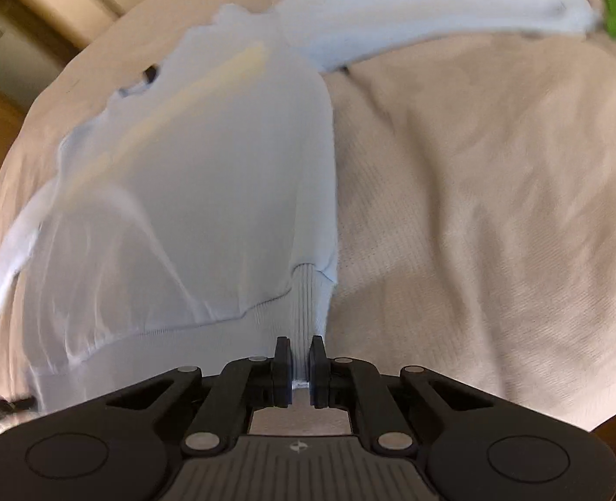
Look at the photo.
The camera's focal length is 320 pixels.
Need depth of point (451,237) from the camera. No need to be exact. 0.17 metres from the camera.
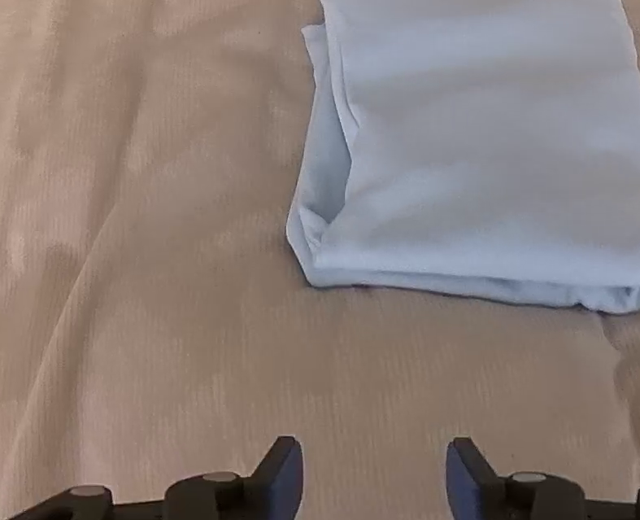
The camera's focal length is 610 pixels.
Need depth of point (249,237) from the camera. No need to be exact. 0.34 metres from the camera.
